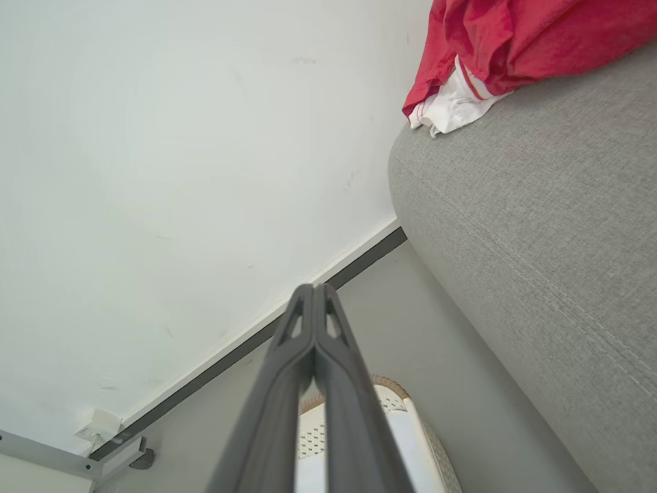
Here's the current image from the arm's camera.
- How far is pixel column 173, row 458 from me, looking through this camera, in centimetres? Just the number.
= 80.0
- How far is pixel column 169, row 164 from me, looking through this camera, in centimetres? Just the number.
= 61.2
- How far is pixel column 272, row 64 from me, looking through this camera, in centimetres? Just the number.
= 56.8
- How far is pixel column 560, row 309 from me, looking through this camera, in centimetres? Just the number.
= 18.8
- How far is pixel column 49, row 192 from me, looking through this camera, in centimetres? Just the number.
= 59.0
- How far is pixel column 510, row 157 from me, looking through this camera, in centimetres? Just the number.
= 25.5
